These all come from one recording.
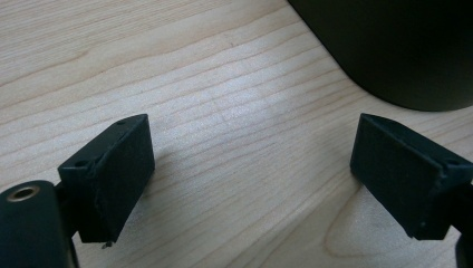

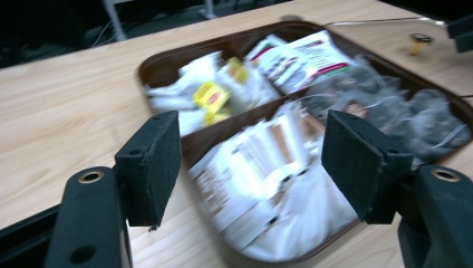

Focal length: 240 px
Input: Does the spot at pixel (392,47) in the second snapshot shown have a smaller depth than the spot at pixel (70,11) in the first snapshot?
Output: no
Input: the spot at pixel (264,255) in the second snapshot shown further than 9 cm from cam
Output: yes
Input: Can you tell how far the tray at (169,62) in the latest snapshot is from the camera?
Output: 28.3 cm
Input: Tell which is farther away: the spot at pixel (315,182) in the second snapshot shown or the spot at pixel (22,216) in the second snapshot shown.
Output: the spot at pixel (22,216) in the second snapshot shown
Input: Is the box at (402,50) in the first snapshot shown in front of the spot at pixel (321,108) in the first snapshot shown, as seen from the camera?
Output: yes
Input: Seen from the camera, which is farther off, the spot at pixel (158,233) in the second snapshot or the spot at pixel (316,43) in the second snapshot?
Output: the spot at pixel (316,43) in the second snapshot
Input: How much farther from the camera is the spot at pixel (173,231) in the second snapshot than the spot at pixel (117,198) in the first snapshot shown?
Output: 13.1 cm
